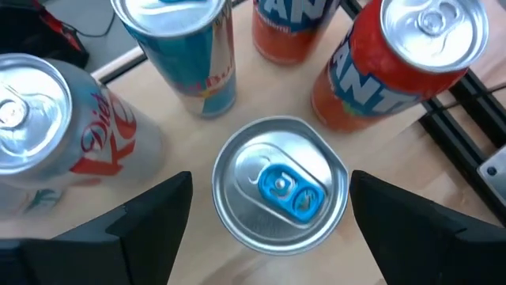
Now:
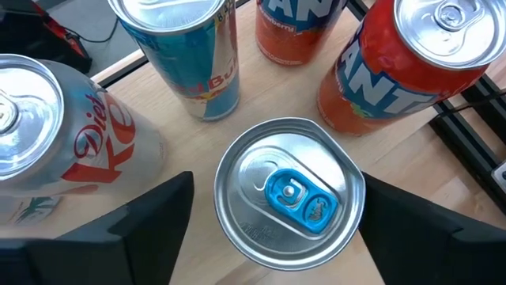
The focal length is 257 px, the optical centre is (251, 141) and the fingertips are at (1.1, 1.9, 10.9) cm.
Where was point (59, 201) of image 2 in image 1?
[63, 194]
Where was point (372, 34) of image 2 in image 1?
[361, 37]
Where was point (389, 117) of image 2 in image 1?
[378, 115]
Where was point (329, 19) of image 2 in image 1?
[322, 20]
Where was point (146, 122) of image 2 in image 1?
[146, 118]
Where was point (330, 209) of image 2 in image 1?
[318, 200]
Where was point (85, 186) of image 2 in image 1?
[90, 179]
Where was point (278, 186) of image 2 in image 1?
[270, 179]
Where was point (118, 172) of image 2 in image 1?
[120, 165]
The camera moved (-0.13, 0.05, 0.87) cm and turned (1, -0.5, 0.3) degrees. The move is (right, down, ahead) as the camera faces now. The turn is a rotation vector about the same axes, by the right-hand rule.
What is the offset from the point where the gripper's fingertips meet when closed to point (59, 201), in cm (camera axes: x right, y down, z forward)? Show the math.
Same point in image 1: (63, 194)
Lens distortion: small
With the camera's turn undone = (63, 194) rotated by (-1, 0.5, -0.3) degrees = (66, 199)
Parallax in x = 66 - 59 = 7 px, too small to triangulate
Estimated depth ~ 21.3 cm
Right of the camera ~ -16.1 cm
Down from the camera ~ 5.1 cm
From the fingertips = (right, down, depth) - fingertips = (-16.1, 5.1, 21.3) - (1.1, 1.9, 10.9) = (-17.2, 3.2, 10.4) cm
Would the fingertips close on that exact spot? no
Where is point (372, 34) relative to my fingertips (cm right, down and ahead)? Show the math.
Same point in image 1: (361, 37)
Lens distortion: small
With the camera's turn undone = (361, 37) rotated by (-1, 0.5, -0.3) degrees = (362, 41)
Parallax in x = 362 - 372 = -10 px
Pixels from centre = 362 - 251 = 111 px
Depth = (focal length * move right - pixels from centre * move ahead) / parallax = (257 * (-0.13) - 111 * 0.87) / (-10) = (-33.41 - 96.57) / (-10) = -129.98 / (-10) = 13.0 cm
Right of the camera = (x - centre x) * depth / focal length = (372 - 251) * 13.0 / 257 = 6.1 cm
Down from the camera = (y - centre y) * depth / focal length = (34 - 141) * 13.0 / 257 = -5.4 cm
From the fingertips = (right, down, depth) - fingertips = (6.1, -5.4, 13.0) - (1.1, 1.9, 10.9) = (5.0, -7.3, 2.1) cm
Would the fingertips close on that exact spot? no
